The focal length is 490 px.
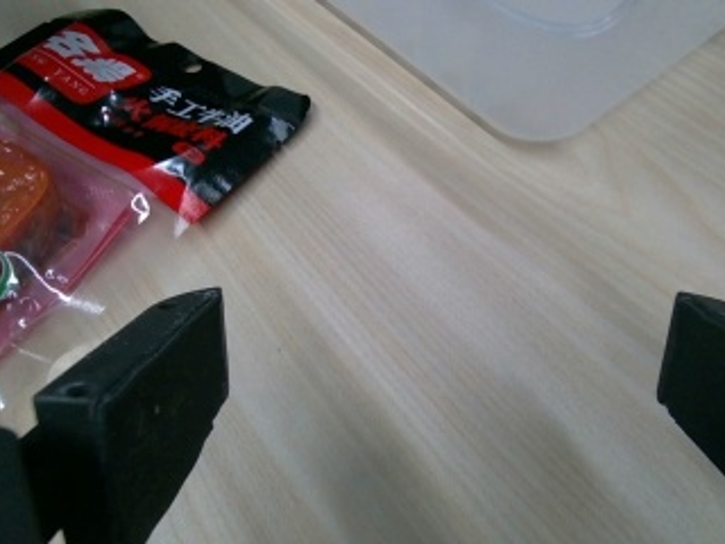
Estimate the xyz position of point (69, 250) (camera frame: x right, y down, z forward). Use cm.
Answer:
(-8.7, -0.6, 15.2)

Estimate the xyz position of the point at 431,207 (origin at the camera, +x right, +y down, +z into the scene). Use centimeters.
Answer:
(2.3, -2.1, 16.1)

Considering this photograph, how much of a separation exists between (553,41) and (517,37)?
1.0 cm

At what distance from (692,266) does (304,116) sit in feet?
0.455

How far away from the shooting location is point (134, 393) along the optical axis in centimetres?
6.4

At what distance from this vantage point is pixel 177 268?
157 mm

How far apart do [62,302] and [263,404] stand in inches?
2.80

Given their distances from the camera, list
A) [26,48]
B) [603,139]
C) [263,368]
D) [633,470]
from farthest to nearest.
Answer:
[26,48] > [603,139] > [263,368] > [633,470]

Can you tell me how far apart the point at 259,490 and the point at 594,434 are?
0.278 feet

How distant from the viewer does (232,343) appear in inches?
5.61

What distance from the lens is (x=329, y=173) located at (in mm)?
172

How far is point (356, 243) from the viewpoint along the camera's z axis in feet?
0.512

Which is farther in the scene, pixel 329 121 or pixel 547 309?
pixel 329 121

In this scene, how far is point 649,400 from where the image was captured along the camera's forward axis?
0.124 m

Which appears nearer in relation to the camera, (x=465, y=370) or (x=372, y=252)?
(x=465, y=370)

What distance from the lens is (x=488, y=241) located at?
6.00 inches

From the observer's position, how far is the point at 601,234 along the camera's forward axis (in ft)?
0.493

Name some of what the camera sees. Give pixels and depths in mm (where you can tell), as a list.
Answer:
- red-and-black snack packet (50, 171): 160 mm
- clear plastic tub (549, 57)
